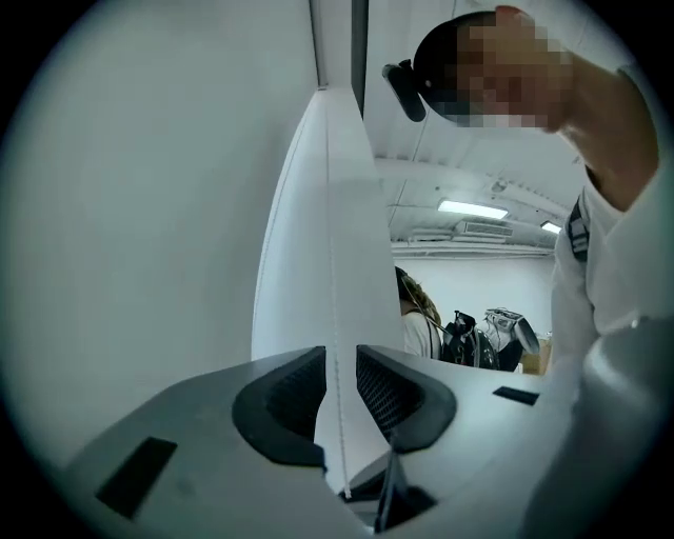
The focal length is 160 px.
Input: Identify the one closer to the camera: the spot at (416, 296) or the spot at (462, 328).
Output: spot at (462, 328)
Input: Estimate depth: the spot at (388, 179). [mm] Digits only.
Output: 1680
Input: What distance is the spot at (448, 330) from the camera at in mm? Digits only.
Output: 516
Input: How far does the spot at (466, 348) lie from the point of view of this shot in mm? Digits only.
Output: 441
